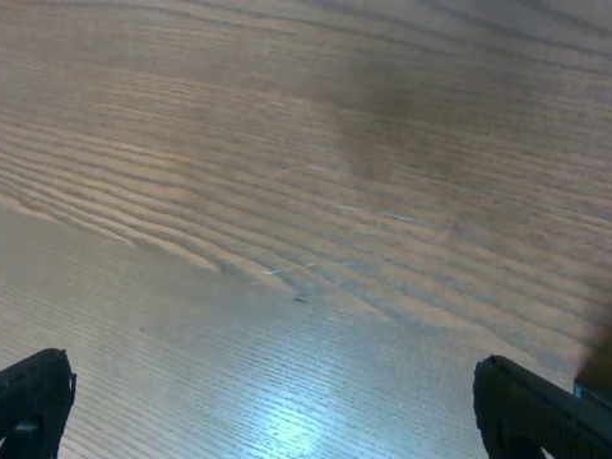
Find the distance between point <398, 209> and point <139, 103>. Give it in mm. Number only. 232
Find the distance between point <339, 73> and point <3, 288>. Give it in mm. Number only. 346
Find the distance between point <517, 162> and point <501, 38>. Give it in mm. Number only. 88
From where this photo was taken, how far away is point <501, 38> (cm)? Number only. 29.6
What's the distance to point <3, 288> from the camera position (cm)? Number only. 35.1
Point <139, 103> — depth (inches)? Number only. 13.6
